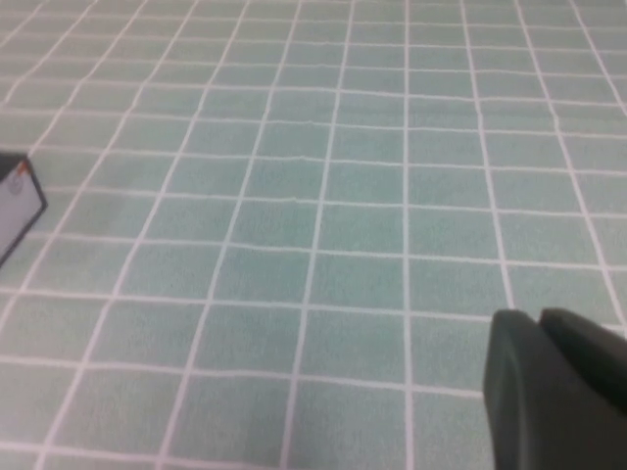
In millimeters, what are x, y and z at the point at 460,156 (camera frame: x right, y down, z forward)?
(96, -59, 385)

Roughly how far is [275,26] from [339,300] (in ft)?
1.06

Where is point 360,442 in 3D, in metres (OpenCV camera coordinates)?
(0.020, 0.080, 0.244)

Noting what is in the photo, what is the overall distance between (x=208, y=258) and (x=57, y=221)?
98 millimetres

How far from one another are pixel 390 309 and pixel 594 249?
0.12 m

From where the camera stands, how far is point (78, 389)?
10.39 inches

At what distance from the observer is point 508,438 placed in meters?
0.10

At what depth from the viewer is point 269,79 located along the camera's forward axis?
18.26 inches

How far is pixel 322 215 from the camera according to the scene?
34.6 centimetres

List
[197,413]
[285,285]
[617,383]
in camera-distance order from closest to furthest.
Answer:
[617,383] → [197,413] → [285,285]

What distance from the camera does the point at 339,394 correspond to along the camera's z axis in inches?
10.24

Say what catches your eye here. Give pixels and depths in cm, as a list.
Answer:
- case (19, 200): 33.5 cm

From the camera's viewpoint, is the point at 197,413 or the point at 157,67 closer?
the point at 197,413

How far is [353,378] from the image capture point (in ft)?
0.87

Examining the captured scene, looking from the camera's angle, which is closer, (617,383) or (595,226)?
(617,383)

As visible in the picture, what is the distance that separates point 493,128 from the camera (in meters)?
0.41

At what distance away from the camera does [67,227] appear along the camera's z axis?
34.5cm

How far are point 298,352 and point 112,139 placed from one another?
22.3 centimetres
